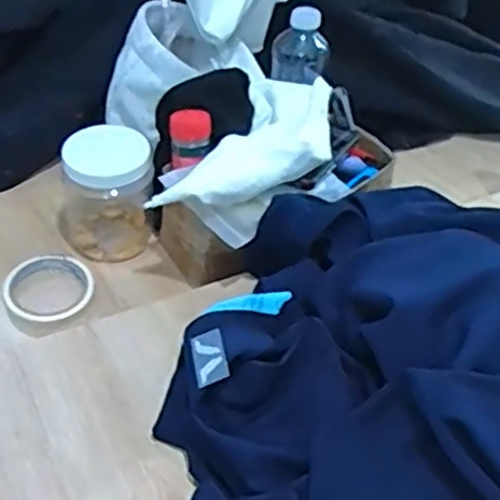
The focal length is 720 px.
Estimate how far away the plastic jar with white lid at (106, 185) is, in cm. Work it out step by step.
Endpoints: (105, 124), (105, 263)
Physical size: about 15.2 cm
Apparent size = 263 - 124 = 139 px
Distance from the camera = focal length * physical size / apparent size = 720 * 15.2 / 139 = 78.7 cm
